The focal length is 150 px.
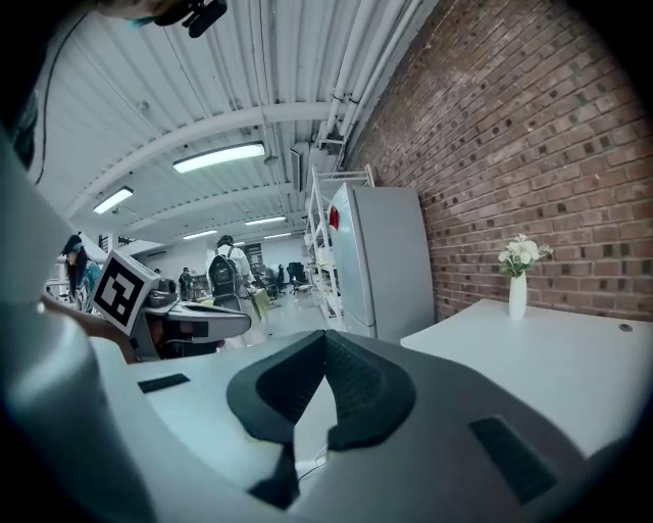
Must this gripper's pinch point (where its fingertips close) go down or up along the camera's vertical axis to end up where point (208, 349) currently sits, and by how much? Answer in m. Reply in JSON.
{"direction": "down", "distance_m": 0.068}

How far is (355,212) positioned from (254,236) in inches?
138.69

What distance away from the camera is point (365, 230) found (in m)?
0.859

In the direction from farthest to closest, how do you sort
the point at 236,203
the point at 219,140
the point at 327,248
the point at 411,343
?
the point at 236,203, the point at 219,140, the point at 327,248, the point at 411,343

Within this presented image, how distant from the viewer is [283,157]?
2376 mm

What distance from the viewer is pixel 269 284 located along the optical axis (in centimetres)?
372.6

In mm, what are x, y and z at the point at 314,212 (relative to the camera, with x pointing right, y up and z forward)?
(-219, 715, 2473)

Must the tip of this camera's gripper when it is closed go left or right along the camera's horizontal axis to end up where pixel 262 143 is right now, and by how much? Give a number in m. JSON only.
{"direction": "left", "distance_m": 0.750}

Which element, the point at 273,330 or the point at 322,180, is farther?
the point at 273,330

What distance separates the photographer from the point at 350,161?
6.930ft

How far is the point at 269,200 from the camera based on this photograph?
347.9 cm

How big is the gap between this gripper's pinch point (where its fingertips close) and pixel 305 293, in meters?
4.253

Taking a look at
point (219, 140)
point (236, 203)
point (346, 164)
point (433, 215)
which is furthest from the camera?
point (236, 203)

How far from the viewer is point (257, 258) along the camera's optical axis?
371.3 cm

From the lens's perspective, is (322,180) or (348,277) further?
(322,180)

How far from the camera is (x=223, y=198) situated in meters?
2.931

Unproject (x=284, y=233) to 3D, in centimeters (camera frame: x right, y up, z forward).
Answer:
(-115.0, 61.3, 394.5)

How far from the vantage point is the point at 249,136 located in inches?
66.70

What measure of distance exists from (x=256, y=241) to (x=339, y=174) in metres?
3.024

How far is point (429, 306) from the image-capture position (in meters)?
0.961

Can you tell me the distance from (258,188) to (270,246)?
1.447 m

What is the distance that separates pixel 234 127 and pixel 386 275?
2.119 meters

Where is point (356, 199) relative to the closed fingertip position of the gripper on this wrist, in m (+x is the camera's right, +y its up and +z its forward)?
(0.169, 0.381, 0.747)

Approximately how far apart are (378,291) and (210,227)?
14.424 ft

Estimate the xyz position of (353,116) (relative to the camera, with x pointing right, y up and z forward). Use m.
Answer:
(0.261, 1.446, 1.276)

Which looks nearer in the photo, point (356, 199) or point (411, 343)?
point (411, 343)

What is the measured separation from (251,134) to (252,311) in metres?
2.314
